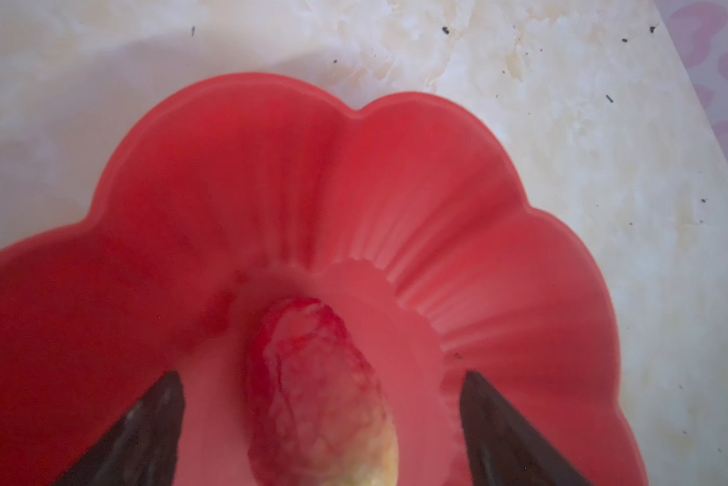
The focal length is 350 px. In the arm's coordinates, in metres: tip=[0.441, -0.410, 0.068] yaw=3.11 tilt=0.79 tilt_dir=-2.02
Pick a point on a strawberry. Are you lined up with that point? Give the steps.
Strawberry: at (323, 435)
Going straight down, the gripper lands at: (298, 378)
Offset right in the picture ≈ 0.005 m
Offset up in the picture ≈ -0.014 m
Picture right, in the arm's axes = (cos(yaw), sin(yaw)) = (cos(3.11), sin(3.11)) = (-1.000, 0.032)
Picture up, in the arm's axes = (-sin(yaw), cos(yaw)) = (-0.032, -1.000)
Move = offset right × picture right + offset up × picture up = 0.005 × (-1.000, 0.032) + (-0.014) × (-0.032, -1.000) = (-0.005, 0.014) m
New position = tip + move = (0.441, -0.410) + (-0.005, 0.014) = (0.436, -0.396) m
Length of the move = √((-0.005)² + 0.014²) = 0.015 m
Lined up (within 0.02 m)? 0.015 < 0.02, so yes
